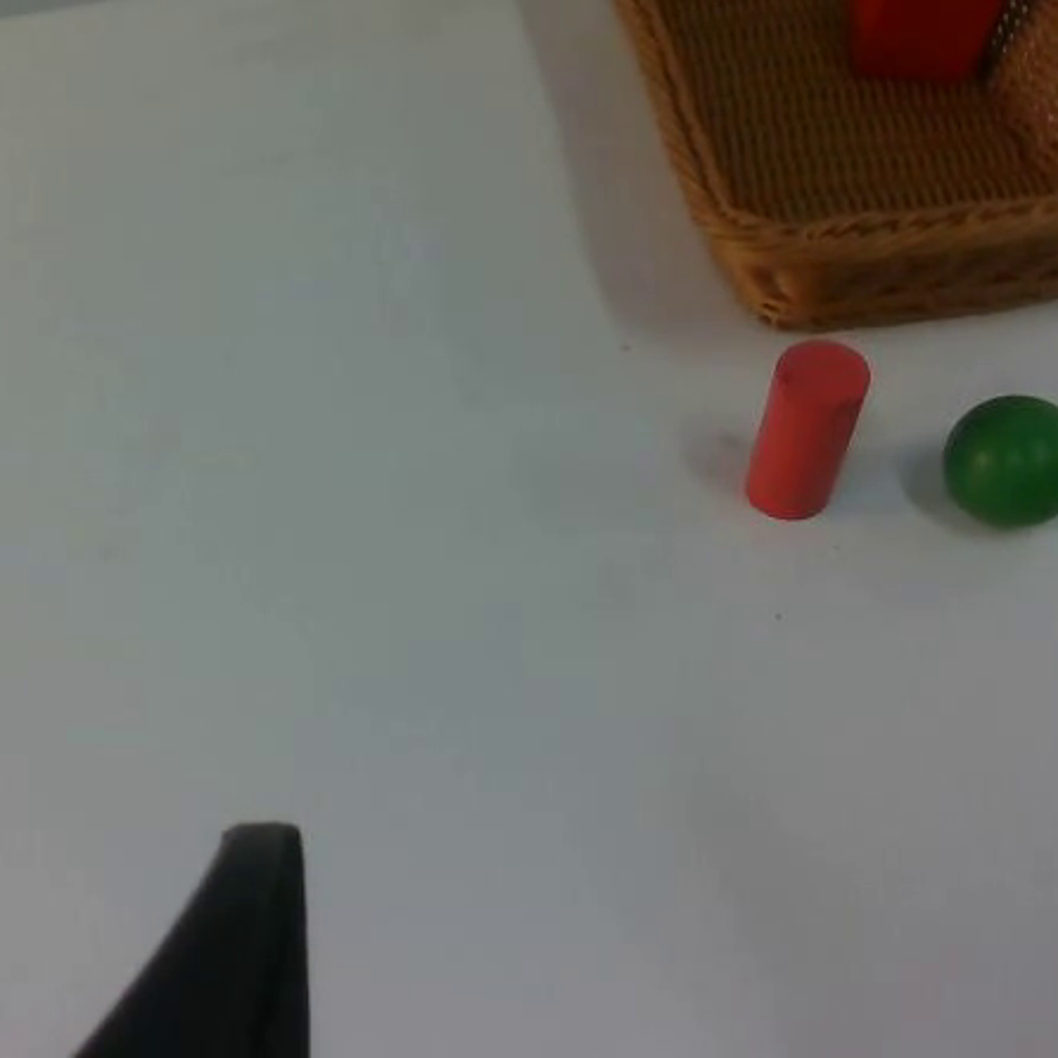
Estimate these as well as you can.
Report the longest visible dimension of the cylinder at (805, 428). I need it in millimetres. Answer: 65 mm.
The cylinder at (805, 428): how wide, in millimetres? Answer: 28 mm.
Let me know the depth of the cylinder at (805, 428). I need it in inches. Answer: 18.6 in.
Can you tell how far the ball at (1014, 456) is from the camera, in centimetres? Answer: 48.3 cm.
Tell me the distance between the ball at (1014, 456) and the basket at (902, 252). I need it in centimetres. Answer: 9.3 cm.
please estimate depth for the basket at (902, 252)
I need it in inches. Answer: 21.0 in.
